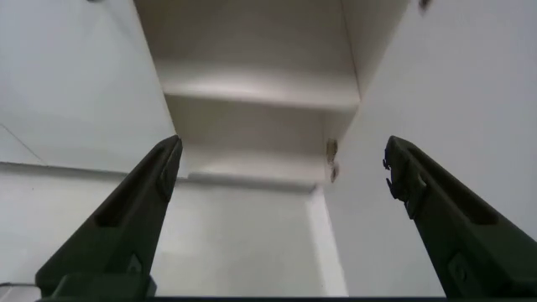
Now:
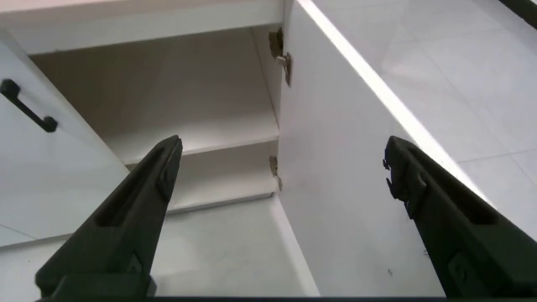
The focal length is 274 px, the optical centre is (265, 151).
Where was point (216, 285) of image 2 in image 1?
[225, 275]
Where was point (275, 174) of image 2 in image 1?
[331, 160]
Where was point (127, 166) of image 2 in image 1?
[165, 96]
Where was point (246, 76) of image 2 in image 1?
[327, 36]
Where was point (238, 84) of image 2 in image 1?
[316, 41]
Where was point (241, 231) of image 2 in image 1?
[267, 221]
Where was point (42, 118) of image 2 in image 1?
out of view
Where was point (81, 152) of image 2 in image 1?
[121, 54]
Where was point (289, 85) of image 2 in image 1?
[422, 8]
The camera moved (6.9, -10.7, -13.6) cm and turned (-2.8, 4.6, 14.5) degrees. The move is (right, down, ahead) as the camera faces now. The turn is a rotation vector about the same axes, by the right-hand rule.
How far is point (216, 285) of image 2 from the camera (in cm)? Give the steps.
Match in image 1: (225, 275)
Lens distortion: small
With the camera's turn undone = (225, 275) rotated by (2.8, -4.6, -14.5) degrees = (234, 269)
Disparity in x = 234 - 216 = 18 px
Pixels from centre = 234 - 265 = -31 px
Depth = (focal length * move right - pixels from centre * move ahead) / disparity = (274 * 6.9 - (-31) * (-13.6)) / 18 = (1890.6 - 421.6) / 18 = 1469 / 18 = 81.6 cm
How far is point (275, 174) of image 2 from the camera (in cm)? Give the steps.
Match in image 1: (331, 160)
Lens distortion: small
With the camera's turn undone = (331, 160) rotated by (2.8, -4.6, -14.5) degrees = (307, 133)
Disparity in y = 133 - 174 = -41 px
Pixels from centre = 133 - 151 = -18 px
Depth = (focal length * move down - pixels from centre * move ahead) / disparity = (274 * (-10.7) - (-18) * (-13.6)) / (-41) = (-2931.8 - 244.8) / (-41) = -3176.6 / (-41) = 77.5 cm
